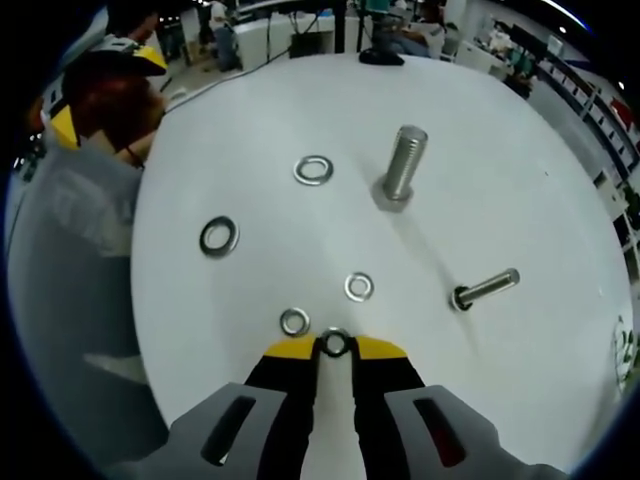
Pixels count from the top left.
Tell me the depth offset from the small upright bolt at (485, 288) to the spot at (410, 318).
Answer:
0.030 meters.
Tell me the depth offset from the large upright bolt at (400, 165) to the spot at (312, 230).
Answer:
0.030 meters.
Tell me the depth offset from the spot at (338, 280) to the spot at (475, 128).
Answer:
0.089 meters.
